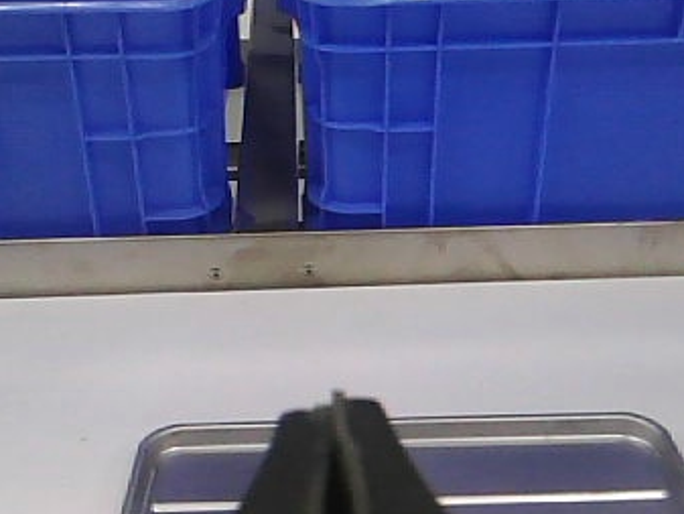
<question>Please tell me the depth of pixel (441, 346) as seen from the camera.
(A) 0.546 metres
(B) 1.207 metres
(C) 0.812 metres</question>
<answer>(A)</answer>
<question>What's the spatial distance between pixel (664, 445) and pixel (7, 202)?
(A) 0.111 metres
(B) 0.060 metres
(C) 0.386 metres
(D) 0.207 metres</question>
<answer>(C)</answer>
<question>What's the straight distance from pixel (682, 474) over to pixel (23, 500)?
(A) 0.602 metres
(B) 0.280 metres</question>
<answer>(B)</answer>
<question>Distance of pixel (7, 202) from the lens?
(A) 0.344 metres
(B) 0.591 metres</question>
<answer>(B)</answer>
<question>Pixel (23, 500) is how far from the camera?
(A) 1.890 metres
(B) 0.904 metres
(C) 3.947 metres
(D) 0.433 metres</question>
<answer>(D)</answer>
